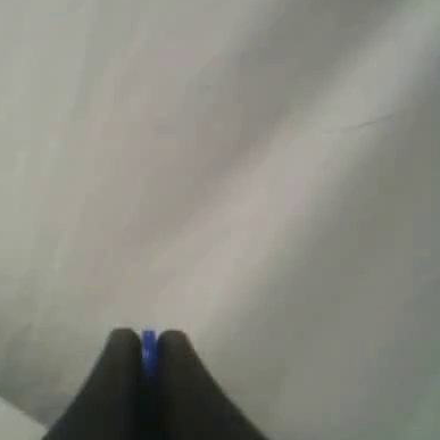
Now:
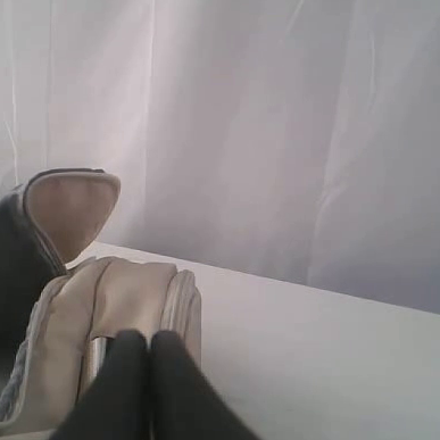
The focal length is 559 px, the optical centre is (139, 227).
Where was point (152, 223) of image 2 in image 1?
hidden
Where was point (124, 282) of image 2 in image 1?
out of view
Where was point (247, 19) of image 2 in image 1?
[339, 270]
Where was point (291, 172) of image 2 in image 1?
out of view
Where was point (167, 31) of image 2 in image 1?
[242, 251]
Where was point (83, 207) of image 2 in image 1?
out of view
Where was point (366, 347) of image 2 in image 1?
out of view
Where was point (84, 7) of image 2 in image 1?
[154, 196]
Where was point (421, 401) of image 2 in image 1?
out of view
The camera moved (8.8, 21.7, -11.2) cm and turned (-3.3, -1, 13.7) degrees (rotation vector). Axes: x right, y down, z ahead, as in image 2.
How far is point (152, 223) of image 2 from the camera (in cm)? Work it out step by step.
In image 1: hidden, so can't triangulate
Depth ~ 85.5 cm
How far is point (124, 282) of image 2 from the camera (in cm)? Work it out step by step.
In image 1: out of view, so can't triangulate
Depth ~ 36.5 cm
